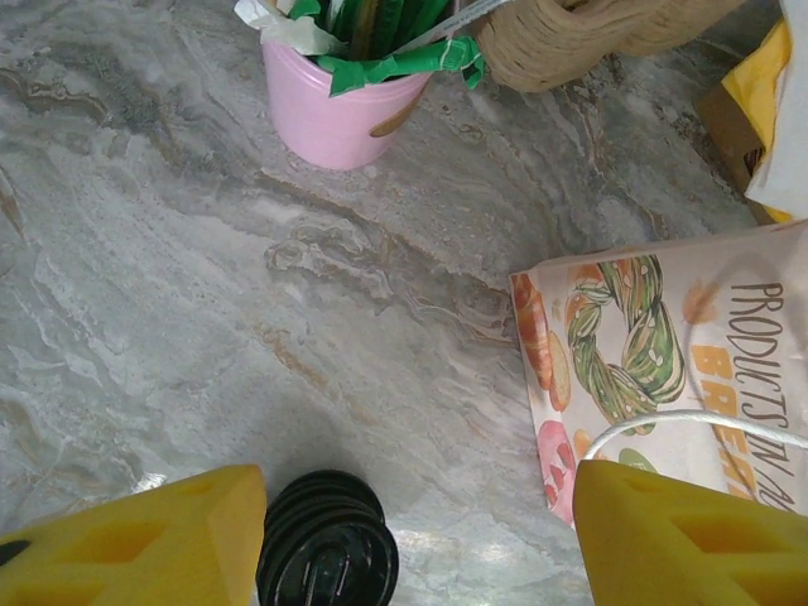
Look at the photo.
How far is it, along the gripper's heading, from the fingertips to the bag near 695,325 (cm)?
12.0
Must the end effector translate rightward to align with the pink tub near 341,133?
nope
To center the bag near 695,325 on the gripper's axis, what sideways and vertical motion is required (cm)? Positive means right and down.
12.0, 2.8
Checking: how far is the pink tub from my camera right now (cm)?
31.7
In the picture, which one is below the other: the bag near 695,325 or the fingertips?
the fingertips
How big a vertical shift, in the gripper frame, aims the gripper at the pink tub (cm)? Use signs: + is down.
-3.4
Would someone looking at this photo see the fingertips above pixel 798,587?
yep
